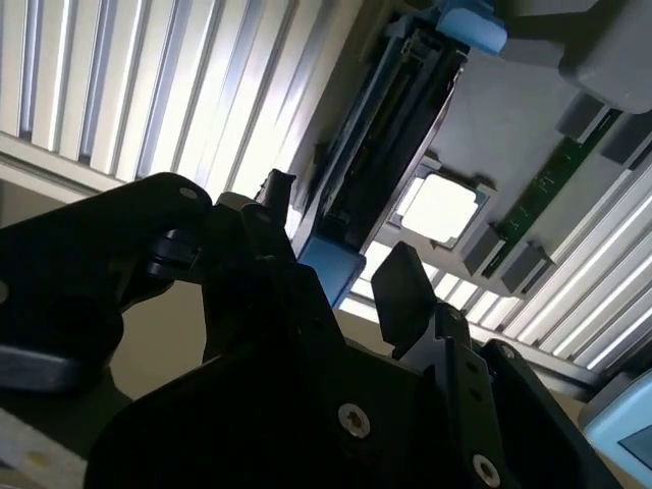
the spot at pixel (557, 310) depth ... 13.3 inches
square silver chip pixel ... (440, 207)
